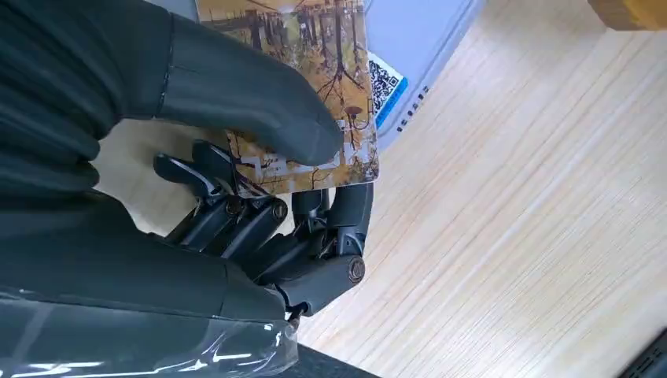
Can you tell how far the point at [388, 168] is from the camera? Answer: 21.1cm
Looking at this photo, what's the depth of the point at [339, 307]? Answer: 24.2cm
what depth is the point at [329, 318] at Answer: 24.4cm
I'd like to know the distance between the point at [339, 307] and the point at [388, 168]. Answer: 10.6cm
